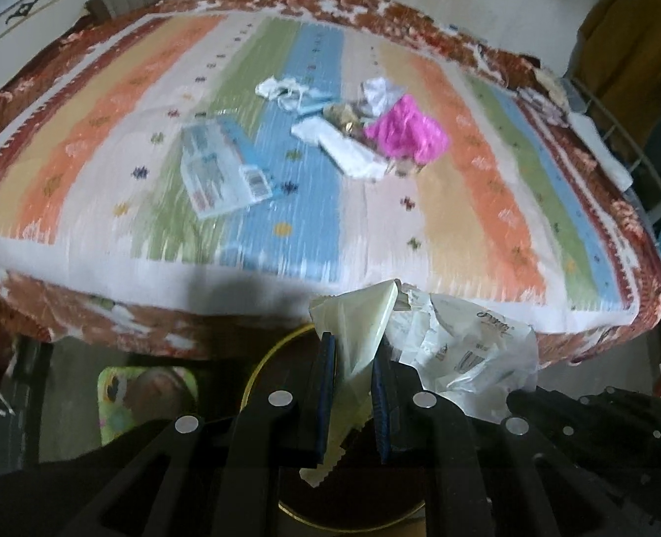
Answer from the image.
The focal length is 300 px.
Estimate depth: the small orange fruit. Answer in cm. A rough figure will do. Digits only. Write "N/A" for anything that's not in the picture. N/A
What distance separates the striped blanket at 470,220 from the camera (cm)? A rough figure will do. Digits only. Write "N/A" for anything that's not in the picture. 38
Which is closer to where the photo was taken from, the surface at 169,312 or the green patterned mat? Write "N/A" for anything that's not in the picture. surface at 169,312
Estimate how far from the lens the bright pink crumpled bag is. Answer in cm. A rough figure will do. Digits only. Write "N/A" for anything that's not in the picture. 32
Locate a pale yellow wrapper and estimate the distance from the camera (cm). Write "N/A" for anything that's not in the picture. 362,323, 11 centimeters
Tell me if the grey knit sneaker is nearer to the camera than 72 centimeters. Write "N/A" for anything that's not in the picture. N/A
